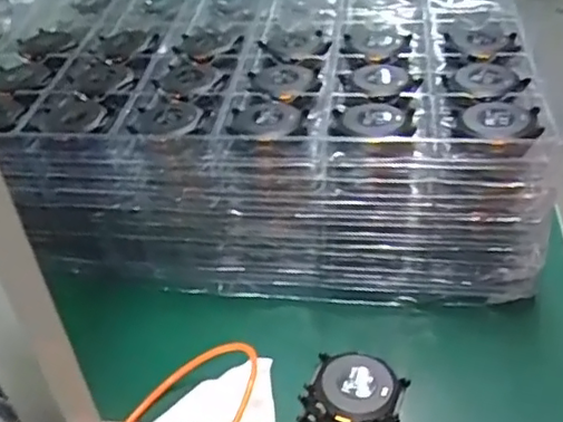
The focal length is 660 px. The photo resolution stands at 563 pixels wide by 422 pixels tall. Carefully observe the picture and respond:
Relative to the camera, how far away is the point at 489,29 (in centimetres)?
52.9

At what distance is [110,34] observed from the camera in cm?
57.2

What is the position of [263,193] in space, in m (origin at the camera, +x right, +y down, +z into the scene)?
(-0.012, -0.012, 0.453)

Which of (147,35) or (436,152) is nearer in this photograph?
(436,152)

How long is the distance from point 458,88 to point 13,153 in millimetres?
316

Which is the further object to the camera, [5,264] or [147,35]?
[147,35]

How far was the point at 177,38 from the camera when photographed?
0.56m

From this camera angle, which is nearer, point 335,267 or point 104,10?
point 335,267

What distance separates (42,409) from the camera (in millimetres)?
348

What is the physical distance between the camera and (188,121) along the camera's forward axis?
0.45 meters

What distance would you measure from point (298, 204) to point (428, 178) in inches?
3.52

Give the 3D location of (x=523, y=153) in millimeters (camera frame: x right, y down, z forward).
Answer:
(148, -35, 410)

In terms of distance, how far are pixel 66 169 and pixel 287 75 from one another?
17.6cm

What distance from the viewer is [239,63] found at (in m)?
0.52

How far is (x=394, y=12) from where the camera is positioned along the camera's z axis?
59.7 centimetres

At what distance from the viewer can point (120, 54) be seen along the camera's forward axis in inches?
21.32

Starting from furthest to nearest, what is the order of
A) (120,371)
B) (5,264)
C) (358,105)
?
(120,371) > (358,105) > (5,264)

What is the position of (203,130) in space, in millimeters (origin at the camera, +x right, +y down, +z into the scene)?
(-55, -56, 460)

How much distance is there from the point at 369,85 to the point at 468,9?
0.582ft

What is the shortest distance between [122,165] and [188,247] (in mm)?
81

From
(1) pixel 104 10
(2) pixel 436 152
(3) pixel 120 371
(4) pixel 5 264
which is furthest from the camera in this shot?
(1) pixel 104 10

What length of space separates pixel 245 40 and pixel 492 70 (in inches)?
7.92

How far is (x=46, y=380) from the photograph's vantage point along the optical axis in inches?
13.47
